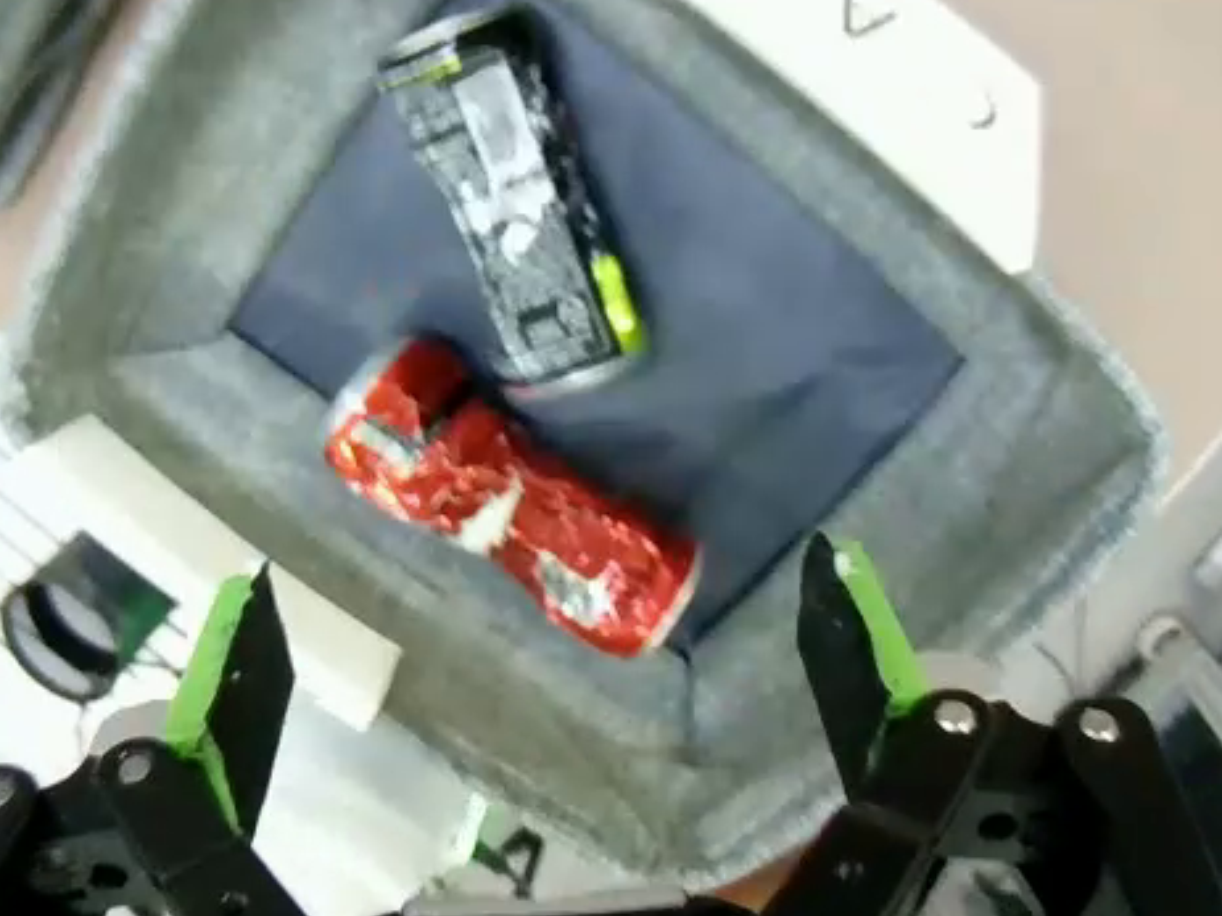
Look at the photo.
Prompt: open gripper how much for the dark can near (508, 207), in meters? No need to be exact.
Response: 0.04 m.

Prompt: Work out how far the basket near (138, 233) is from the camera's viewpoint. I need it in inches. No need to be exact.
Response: 12 in.

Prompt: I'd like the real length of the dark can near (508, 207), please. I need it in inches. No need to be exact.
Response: 5 in.

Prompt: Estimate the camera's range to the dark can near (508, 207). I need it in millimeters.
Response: 277 mm.

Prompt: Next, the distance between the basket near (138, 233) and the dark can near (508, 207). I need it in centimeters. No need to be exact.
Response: 12 cm.

